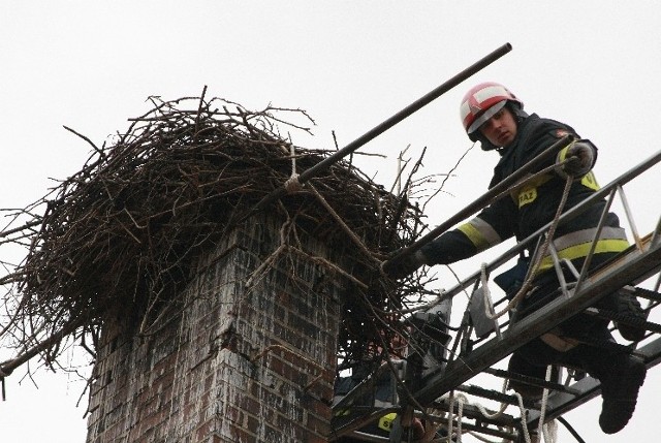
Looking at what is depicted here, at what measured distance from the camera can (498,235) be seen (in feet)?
52.5

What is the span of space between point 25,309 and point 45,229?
0.63 meters

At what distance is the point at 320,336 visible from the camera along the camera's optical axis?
14820 millimetres

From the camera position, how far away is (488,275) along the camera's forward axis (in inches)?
587

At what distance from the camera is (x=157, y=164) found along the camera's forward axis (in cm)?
1524

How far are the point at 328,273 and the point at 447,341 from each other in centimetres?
76

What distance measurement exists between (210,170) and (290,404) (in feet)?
5.06

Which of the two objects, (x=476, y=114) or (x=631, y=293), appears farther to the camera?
(x=476, y=114)

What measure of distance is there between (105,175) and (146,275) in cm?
63

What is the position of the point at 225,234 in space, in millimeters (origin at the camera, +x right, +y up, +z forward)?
(-570, -73, 14906)

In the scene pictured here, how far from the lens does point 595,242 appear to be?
1333 centimetres

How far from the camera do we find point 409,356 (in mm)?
15492

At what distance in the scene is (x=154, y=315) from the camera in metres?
15.5

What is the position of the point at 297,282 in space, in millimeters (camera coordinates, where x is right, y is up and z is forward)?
(-178, -332, 14953)

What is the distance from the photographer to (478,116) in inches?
646

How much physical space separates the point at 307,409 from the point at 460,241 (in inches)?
84.0

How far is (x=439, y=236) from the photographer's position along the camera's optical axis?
15852mm

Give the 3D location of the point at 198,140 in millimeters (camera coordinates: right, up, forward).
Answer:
(-735, 450, 15297)

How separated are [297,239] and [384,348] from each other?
103 cm
